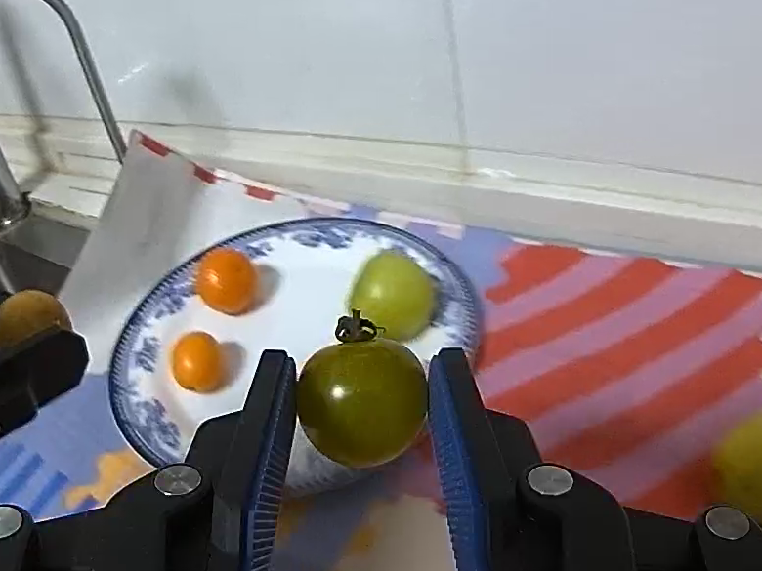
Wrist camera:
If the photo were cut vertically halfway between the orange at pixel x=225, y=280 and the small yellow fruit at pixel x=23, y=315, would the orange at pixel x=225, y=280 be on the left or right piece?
Right.
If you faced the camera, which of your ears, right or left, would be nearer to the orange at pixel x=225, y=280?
Right.
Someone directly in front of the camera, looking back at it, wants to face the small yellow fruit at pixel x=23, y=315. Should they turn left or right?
Right.
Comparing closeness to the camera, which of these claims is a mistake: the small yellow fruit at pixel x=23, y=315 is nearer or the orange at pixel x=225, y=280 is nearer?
The orange is nearer.
